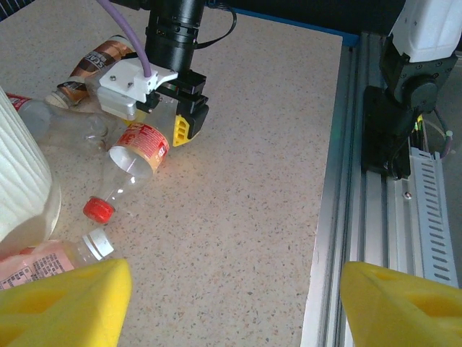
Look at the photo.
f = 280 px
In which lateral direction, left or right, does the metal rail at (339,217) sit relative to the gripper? Right.
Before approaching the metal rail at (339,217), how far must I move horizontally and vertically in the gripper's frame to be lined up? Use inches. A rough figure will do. Right 5 inches / down 6 inches.
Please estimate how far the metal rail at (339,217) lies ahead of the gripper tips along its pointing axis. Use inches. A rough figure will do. Around 9 inches.
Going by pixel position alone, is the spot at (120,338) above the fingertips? No.
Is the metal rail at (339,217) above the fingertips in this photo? Yes.
